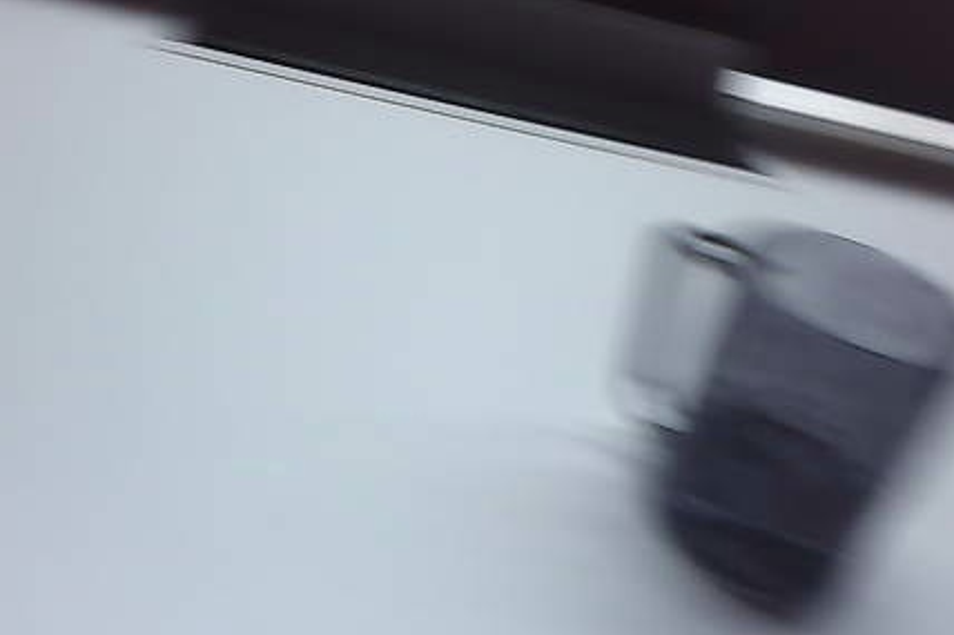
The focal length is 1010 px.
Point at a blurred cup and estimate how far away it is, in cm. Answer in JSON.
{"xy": [799, 408], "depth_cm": 28.5}
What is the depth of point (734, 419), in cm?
30.1
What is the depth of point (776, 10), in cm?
71.6
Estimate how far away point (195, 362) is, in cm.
35.5
